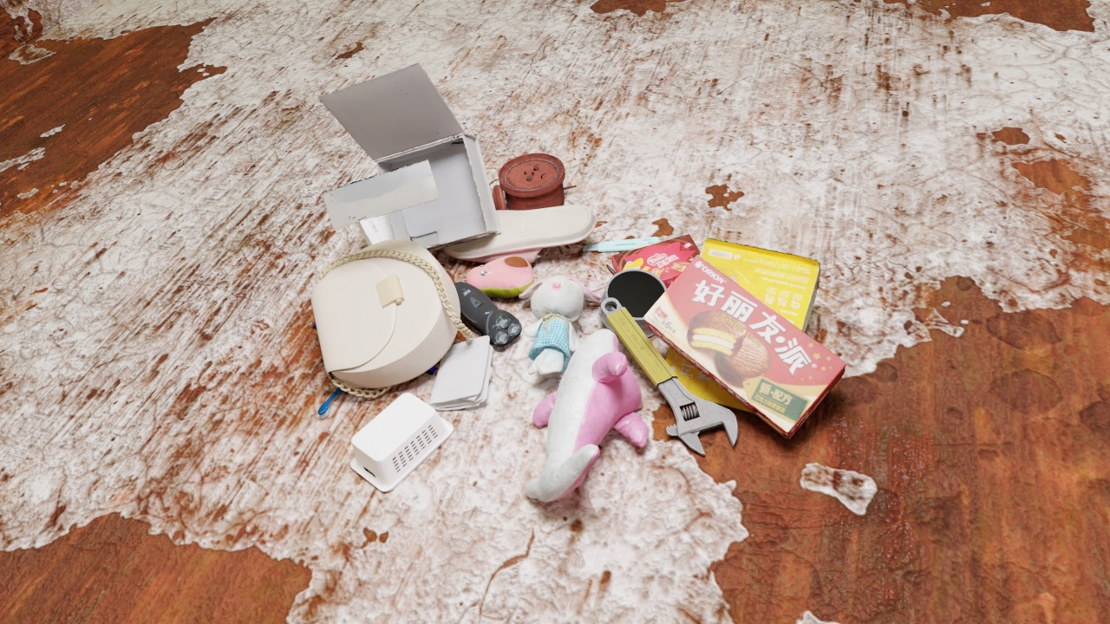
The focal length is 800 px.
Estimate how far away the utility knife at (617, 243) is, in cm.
130.7
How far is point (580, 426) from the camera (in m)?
0.94
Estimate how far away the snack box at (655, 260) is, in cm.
125.1
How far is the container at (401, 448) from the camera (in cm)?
105.4
